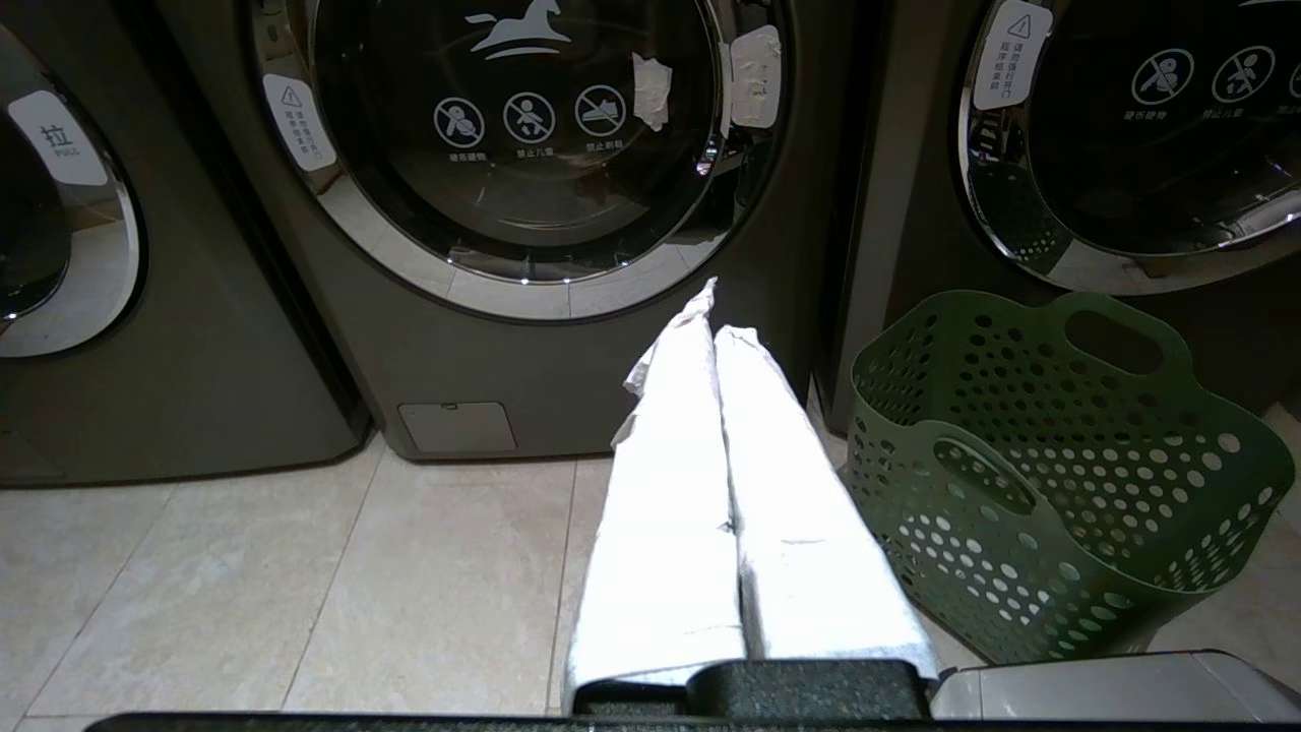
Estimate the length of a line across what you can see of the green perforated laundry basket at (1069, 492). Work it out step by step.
True size ≈ 40.6 cm
Edge pixels: (900, 318), (1183, 610)
Size in pixels = √((1183 − 900)² + (610 − 318)²) = 407 px
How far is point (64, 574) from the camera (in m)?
1.018
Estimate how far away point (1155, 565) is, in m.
0.771
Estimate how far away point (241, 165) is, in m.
0.786
